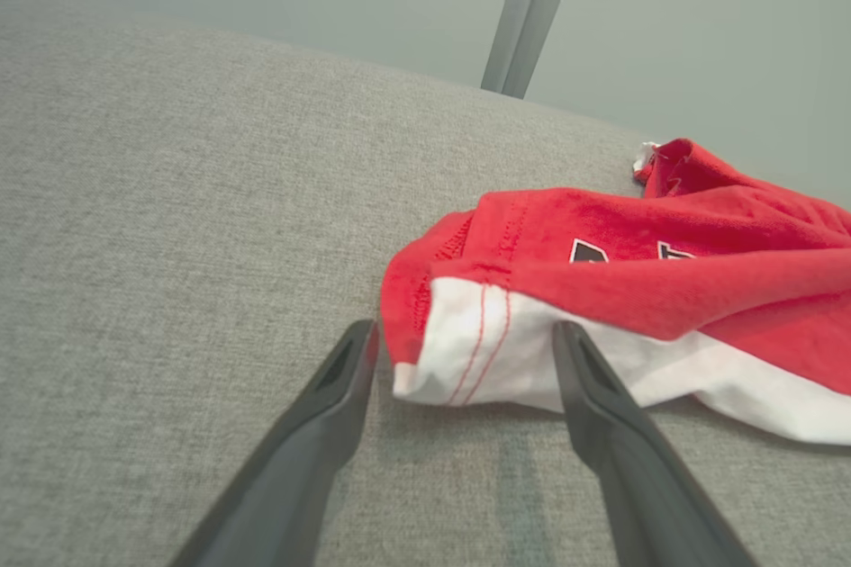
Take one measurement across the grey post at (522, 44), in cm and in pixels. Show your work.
Real size ≈ 6.8 cm
Endpoints: (494, 36), (541, 50)
Size in the image = sqrt((541 - 494)^2 + (50 - 36)^2) = 49 px
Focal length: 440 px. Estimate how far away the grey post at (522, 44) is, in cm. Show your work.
Depth = focal length * real size / size in the image = 440 * 6.8 / 49 = 61.1 cm
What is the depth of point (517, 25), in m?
0.557
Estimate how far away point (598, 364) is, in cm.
8.9
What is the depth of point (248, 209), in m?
0.152
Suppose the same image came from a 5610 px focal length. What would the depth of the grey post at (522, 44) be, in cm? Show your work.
Depth = focal length * real size / size in the image = 5610 * 6.8 / 49 = 778.5 cm
